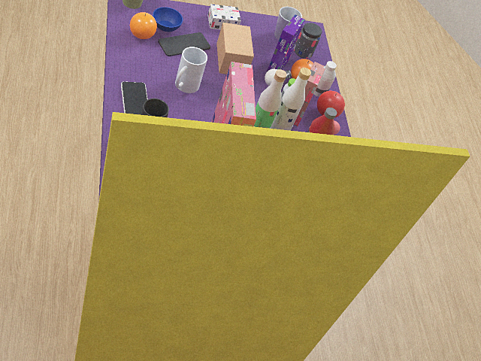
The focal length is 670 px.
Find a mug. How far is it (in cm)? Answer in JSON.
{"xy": [191, 70], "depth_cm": 188.1}
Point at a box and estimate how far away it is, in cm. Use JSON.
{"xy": [222, 16], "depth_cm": 213.3}
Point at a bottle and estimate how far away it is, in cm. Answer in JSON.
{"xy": [291, 102], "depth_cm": 183.3}
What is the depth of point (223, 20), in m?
2.13
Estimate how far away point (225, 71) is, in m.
2.03
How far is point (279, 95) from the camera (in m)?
1.79
